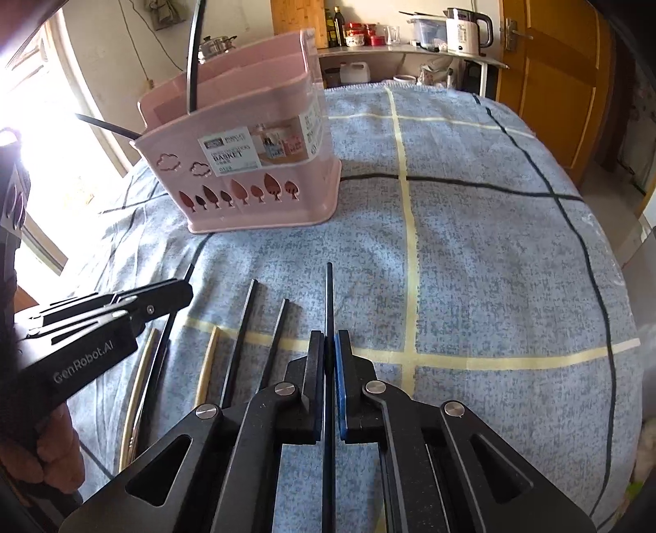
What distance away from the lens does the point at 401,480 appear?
0.04 m

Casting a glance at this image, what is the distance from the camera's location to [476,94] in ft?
1.01

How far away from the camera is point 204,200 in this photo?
0.615 feet

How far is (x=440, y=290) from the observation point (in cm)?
14.0

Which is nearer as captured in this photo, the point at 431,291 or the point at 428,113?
the point at 431,291

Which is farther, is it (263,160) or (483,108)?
(483,108)

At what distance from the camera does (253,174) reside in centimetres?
16.2

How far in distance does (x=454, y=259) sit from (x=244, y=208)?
0.16 m

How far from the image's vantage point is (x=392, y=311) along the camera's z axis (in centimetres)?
14.0

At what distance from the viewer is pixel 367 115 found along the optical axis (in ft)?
0.96

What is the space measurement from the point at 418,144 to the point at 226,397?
0.928 ft

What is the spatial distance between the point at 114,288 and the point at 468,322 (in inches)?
12.37

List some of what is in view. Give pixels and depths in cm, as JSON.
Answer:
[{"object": "thin black chopstick", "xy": [329, 295], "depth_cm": 14.4}]

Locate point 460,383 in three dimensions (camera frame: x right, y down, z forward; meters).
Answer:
(0.070, 0.056, 0.110)

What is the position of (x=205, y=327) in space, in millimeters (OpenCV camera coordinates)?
(-83, 36, 156)

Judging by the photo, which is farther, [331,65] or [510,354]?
[331,65]

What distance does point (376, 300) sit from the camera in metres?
0.15

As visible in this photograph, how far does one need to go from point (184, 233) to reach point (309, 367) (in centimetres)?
19.7
